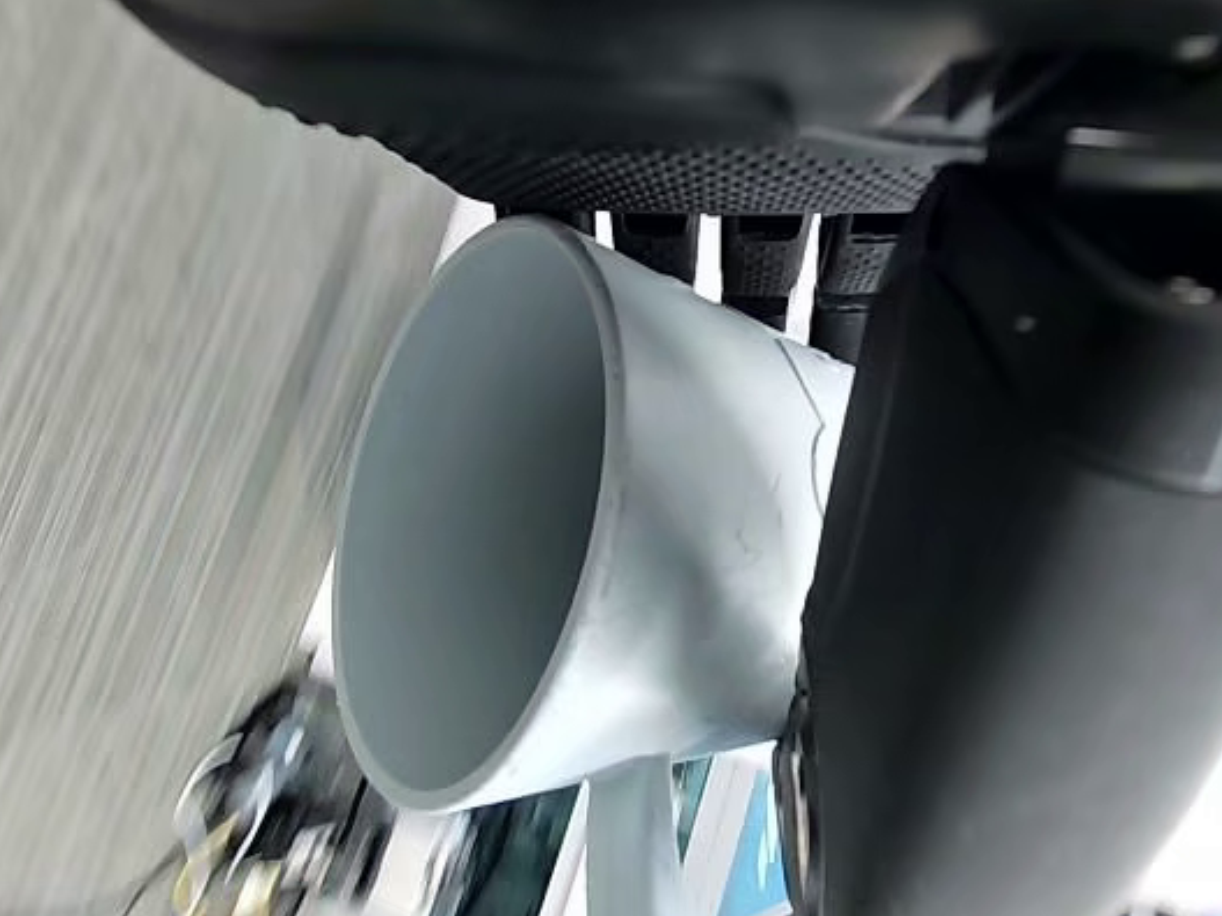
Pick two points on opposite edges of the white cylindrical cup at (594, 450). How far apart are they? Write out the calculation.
Actual size: about 6.6 cm
Opposite edges: (530, 793), (631, 260)
Size in the image = sqrt((631 - 530)^2 + (793 - 260)^2) = 542 px
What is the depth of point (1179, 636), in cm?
4.3
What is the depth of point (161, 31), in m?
0.051
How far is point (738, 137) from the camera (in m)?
0.060
